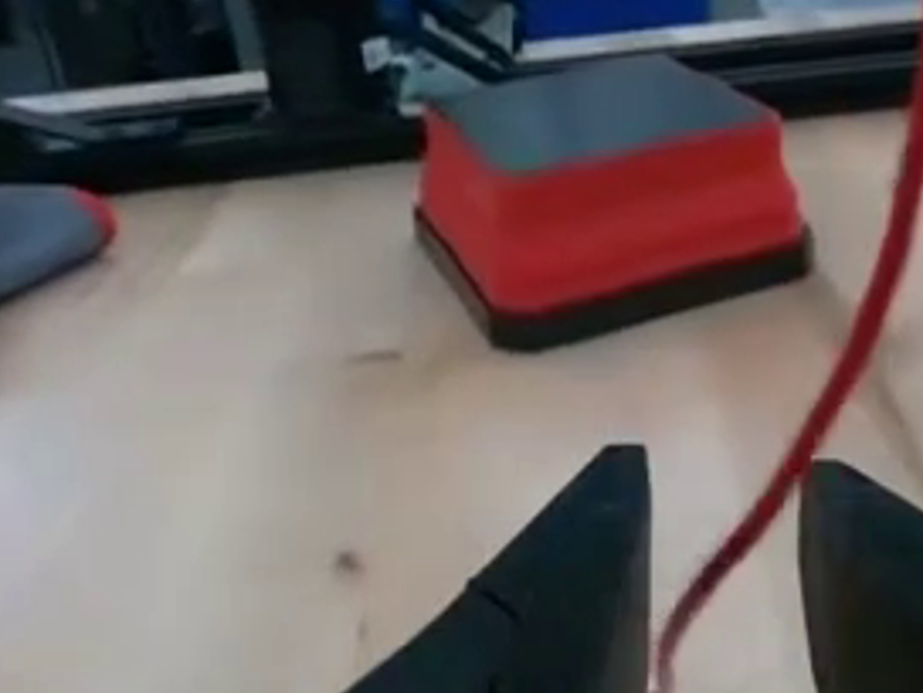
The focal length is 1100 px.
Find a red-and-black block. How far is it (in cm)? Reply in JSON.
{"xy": [609, 208], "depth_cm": 33.0}
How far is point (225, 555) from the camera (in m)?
0.260
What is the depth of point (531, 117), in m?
0.360
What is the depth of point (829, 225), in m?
0.394
